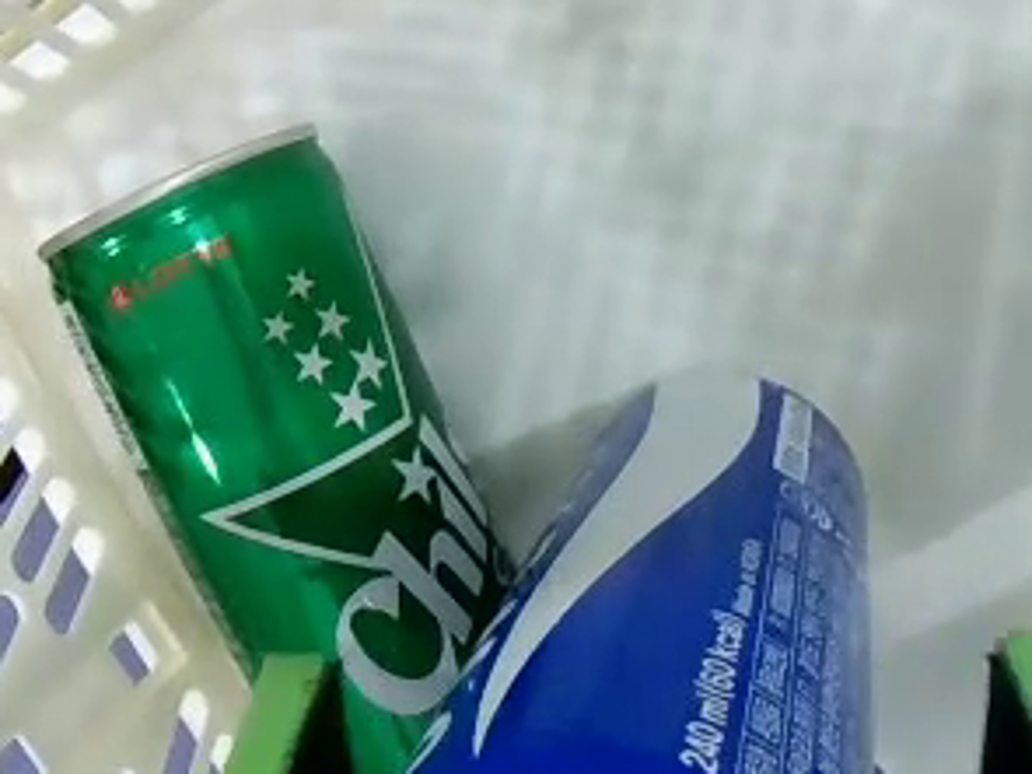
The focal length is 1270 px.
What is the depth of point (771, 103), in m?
0.212
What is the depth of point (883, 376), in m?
0.223
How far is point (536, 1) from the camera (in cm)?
21.2
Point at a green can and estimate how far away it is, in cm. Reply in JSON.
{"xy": [246, 348], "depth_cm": 18.3}
